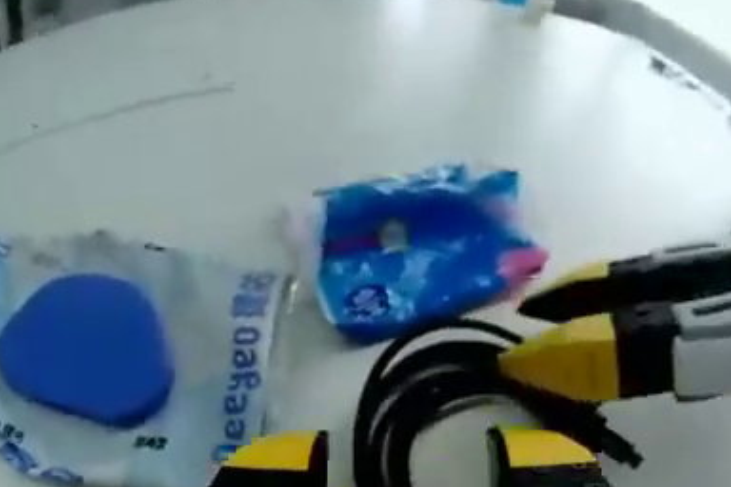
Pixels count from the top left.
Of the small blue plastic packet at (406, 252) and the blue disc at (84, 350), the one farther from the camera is the small blue plastic packet.
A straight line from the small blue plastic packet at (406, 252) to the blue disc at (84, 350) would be 17.2 centimetres long.
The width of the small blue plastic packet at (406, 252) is 8.0 centimetres.
